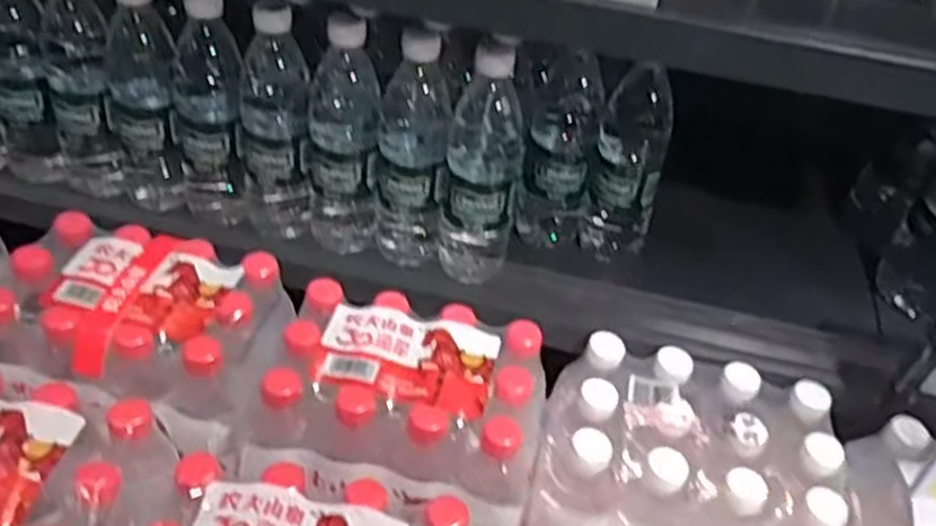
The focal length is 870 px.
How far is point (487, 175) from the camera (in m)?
0.750
